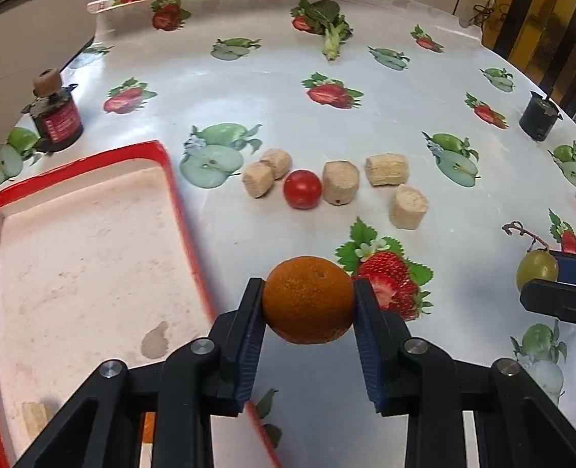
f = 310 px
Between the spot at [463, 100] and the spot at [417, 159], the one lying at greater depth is the spot at [463, 100].
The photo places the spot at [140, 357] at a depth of 0.18 metres.
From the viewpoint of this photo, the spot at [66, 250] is 0.22 metres away.
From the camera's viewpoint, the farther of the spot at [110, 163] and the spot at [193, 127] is the spot at [193, 127].
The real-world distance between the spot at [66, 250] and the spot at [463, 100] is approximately 0.56 metres.
